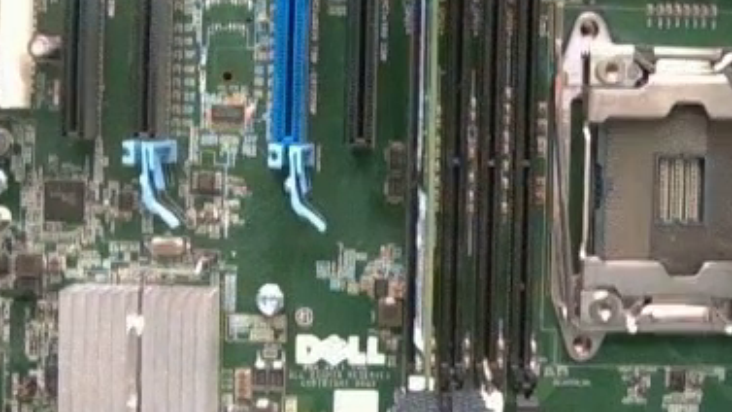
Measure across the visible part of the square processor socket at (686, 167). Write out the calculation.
True size: about 8.4 cm
Endpoints: (685, 332), (688, 48)
Size in the image = sqrt((688 - 685)^2 + (332 - 48)^2) = 284 px
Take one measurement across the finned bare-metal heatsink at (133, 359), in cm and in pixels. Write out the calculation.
True size: about 4.5 cm
Endpoints: (59, 359), (218, 359)
Size in the image = 218 - 59 = 159 px
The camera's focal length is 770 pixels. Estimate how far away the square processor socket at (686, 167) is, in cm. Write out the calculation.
Distance from the camera = focal length * true size / size in the image = 770 * 8.4 / 284 = 22.8 cm
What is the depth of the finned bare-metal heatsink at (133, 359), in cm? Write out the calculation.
Distance from the camera = focal length * true size / size in the image = 770 * 4.5 / 159 = 21.8 cm
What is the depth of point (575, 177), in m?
0.23
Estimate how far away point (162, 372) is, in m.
0.22
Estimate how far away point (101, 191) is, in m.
0.23
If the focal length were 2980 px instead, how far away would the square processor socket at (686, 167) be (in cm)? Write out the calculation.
Distance from the camera = focal length * true size / size in the image = 2980 * 8.4 / 284 = 88.1 cm
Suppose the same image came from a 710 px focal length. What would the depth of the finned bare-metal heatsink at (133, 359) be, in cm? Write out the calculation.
Distance from the camera = focal length * true size / size in the image = 710 * 4.5 / 159 = 20.1 cm
